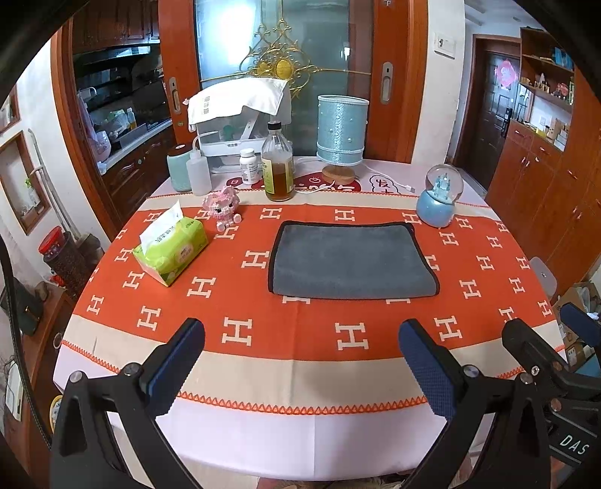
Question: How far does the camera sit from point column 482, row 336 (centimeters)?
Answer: 29.8 centimeters.

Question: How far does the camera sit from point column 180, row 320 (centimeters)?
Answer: 34.3 centimeters.

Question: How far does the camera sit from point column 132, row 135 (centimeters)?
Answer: 122.1 centimeters.

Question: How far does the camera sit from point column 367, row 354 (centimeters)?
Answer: 30.4 centimeters.

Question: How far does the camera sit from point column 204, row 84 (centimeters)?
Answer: 61.4 centimeters.

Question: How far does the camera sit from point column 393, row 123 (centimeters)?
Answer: 69.7 centimeters.

